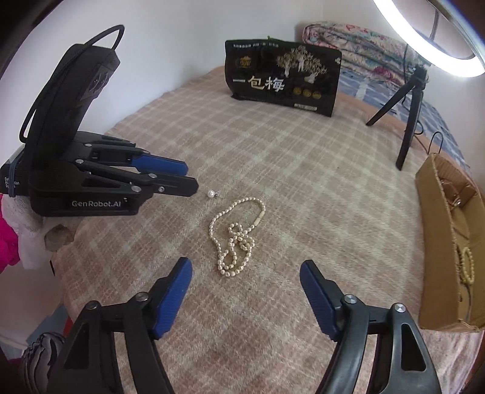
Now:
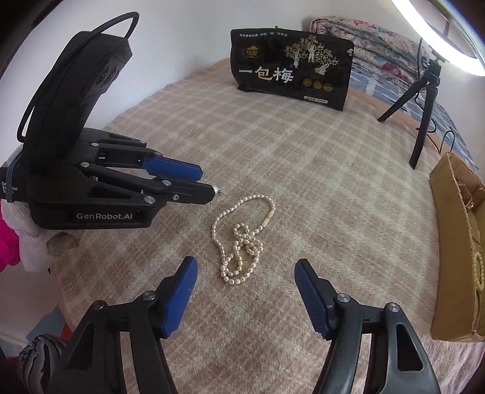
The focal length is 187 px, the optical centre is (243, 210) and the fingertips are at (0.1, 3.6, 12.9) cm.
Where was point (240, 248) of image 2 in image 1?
[234, 244]
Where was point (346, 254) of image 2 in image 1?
[330, 249]
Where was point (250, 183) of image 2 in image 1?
[243, 187]
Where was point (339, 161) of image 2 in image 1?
[326, 165]
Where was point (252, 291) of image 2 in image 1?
[245, 282]
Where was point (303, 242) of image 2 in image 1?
[291, 238]
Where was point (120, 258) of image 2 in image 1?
[125, 257]
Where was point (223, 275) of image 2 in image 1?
[220, 269]
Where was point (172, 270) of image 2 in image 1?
[170, 268]
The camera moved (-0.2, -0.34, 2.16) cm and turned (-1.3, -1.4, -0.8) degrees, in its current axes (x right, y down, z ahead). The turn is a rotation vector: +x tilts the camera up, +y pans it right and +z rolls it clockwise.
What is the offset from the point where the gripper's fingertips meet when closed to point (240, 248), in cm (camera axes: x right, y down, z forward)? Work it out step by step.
Same point in image 1: (234, 244)
Lens distortion: small
Without the rotation = (234, 244) rotated by (1.3, 1.4, 0.8) degrees = (238, 240)
Disparity in y = 240 − 248 = -8 px, too small to triangulate
Depth by eye ≈ 15.8 cm
Right of the camera = (x − centre x) × depth / focal length = (240 − 243) × 15.8 / 187 = -0.3 cm
Down from the camera = (y − centre y) × depth / focal length = (248 − 210) × 15.8 / 187 = 3.2 cm
From the fingertips = (right, down, depth) − fingertips = (-0.3, 3.2, 15.8) − (0.1, 3.6, 12.9) = (-0.4, -0.4, 2.9) cm
Between the fingers? no
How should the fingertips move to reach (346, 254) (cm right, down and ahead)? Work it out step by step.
Same point in image 1: (330, 249)
Lens distortion: too large to triangulate
Depth by eye ≈ 14.6 cm
Right of the camera ≈ 9.2 cm
Down from the camera ≈ 3.9 cm
From the fingertips = (right, down, depth) − fingertips = (9.2, 3.9, 14.6) − (0.1, 3.6, 12.9) = (9.1, 0.3, 1.7) cm
Between the fingers? no
